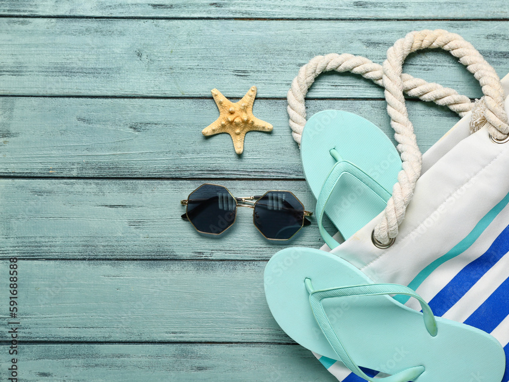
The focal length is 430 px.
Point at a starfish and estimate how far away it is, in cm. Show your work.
Location: (236, 119)
Opposite edges: (219, 116), (272, 125)
Apparent span = √((272 − 219)² + (125 − 116)²) = 54 px
Physical span ≈ 5.9 cm
Depth = focal length × physical span / apparent span = 430 × 5.9 / 54 = 47.0 cm
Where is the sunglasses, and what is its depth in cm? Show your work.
Location: (266, 211)
Opposite edges: (181, 202), (310, 214)
Apparent span = √((310 − 181)² + (214 − 202)²) = 130 px
Physical span ≈ 14.2 cm
Depth = focal length × physical span / apparent span = 430 × 14.2 / 130 = 47.0 cm
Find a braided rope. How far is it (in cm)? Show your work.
Location: (398, 107)
Opposite edges: (291, 121), (503, 90)
Apparent span = √((503 − 291)² + (121 − 90)²) = 214 px
Physical span ≈ 22.7 cm
Depth = focal length × physical span / apparent span = 430 × 22.7 / 214 = 45.6 cm
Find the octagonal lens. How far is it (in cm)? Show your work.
Location: (211, 208)
Opposite edges: (196, 189), (226, 229)
Apparent span = √((226 − 196)² + (229 − 189)²) = 50 px
Physical span ≈ 5.5 cm
Depth = focal length × physical span / apparent span = 430 × 5.5 / 50 = 47.3 cm
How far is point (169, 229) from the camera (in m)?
0.48
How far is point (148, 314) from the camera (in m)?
0.48
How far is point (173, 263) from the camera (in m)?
0.48
